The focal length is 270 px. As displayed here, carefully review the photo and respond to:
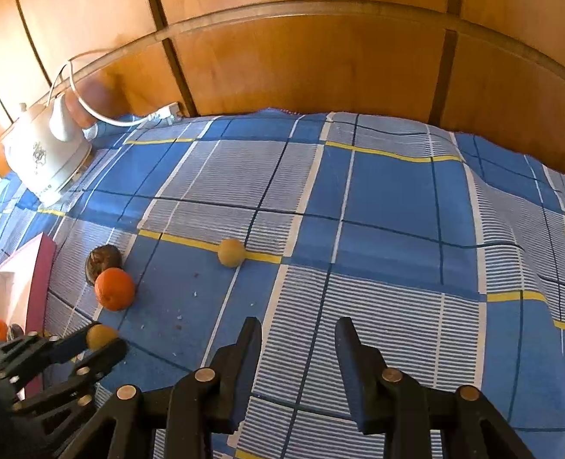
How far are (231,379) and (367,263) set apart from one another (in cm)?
15.9

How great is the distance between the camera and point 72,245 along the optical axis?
0.886 ft

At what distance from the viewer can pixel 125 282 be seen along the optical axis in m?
0.202

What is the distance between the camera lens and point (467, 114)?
0.283 metres

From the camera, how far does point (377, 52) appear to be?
0.870ft

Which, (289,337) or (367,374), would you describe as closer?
(367,374)

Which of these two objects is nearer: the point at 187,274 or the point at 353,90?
the point at 187,274

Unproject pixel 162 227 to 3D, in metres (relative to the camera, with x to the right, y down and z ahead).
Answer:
(-0.127, -0.004, 0.262)

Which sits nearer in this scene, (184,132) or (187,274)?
(187,274)

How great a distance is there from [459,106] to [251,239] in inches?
12.93

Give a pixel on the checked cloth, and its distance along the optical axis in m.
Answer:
[390,210], 0.233 m

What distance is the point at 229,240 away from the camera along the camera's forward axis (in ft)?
0.719

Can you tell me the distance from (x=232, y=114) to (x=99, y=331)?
1.199 ft

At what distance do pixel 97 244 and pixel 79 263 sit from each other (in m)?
0.033

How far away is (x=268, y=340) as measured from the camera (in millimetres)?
182

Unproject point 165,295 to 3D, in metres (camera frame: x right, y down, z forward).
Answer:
(-0.105, 0.057, 0.216)

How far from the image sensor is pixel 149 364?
17.9 centimetres

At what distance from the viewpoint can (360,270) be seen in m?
0.204
